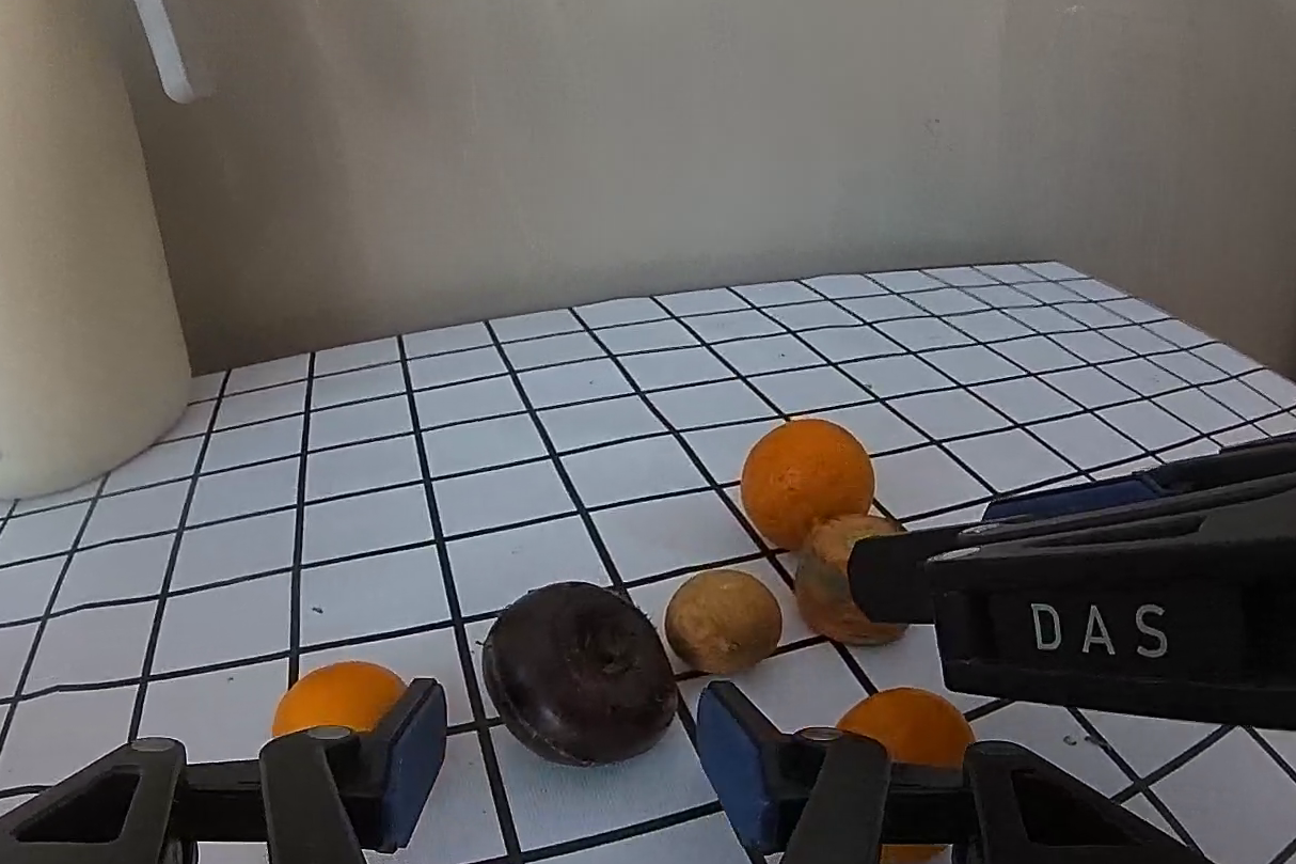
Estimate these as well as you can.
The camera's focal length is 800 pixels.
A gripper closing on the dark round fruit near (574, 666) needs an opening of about 0.039 metres.
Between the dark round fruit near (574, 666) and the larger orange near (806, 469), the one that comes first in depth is the dark round fruit.
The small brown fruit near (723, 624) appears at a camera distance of 0.186 metres.
